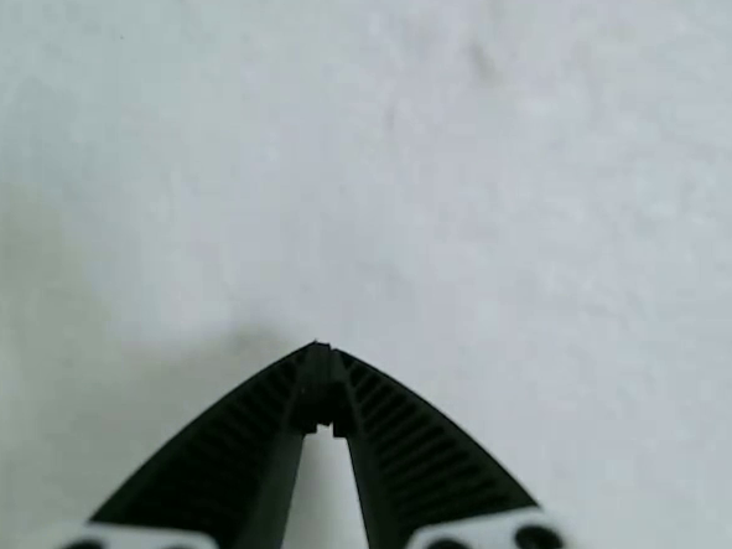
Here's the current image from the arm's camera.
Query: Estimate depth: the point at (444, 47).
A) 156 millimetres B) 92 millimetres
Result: A) 156 millimetres
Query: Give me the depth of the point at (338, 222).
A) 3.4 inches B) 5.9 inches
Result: B) 5.9 inches
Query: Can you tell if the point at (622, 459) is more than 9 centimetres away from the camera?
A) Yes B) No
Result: A) Yes
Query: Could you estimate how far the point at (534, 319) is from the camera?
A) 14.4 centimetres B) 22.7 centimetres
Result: A) 14.4 centimetres
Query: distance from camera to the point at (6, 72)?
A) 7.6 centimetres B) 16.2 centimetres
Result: B) 16.2 centimetres
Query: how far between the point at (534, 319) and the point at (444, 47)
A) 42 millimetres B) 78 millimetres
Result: B) 78 millimetres
